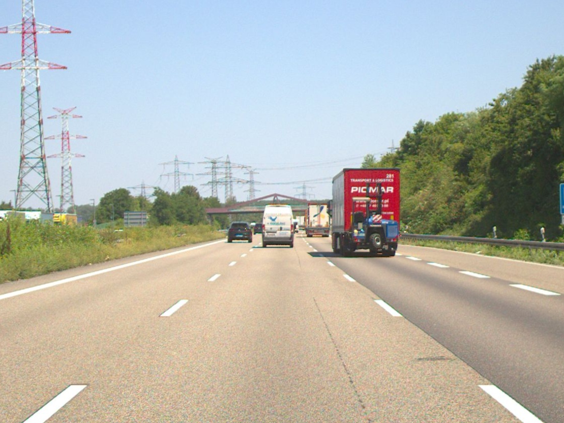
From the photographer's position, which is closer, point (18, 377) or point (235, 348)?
point (18, 377)

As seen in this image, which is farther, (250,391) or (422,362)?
(422,362)

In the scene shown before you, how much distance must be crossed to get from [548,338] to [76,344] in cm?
603

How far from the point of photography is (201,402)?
1457cm

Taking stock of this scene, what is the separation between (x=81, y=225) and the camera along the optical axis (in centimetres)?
6679

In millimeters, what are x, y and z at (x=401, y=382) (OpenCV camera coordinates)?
(1125, 1601, 16438)

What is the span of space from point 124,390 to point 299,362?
11.2 ft

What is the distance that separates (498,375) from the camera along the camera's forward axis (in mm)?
17142

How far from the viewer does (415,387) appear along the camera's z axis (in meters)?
15.8

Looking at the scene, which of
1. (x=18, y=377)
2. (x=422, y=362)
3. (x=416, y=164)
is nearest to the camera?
(x=18, y=377)

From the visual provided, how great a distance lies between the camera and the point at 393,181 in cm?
7841

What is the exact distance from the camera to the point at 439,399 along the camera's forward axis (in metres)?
14.8

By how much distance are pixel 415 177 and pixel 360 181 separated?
2.49 meters

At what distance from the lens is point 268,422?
13.1 metres

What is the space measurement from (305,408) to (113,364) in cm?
469

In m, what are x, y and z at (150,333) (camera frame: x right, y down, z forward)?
(-1.77, 1.63, 23.39)

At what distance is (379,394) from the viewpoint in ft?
49.8

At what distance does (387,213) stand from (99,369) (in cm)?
6004

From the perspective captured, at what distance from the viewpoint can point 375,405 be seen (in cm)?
1435

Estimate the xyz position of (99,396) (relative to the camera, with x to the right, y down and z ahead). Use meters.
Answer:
(-1.57, 1.59, 14.99)

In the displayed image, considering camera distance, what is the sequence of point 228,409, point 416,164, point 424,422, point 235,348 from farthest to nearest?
1. point 416,164
2. point 235,348
3. point 228,409
4. point 424,422

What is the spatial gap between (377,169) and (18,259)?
107 feet

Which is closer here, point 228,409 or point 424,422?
point 424,422
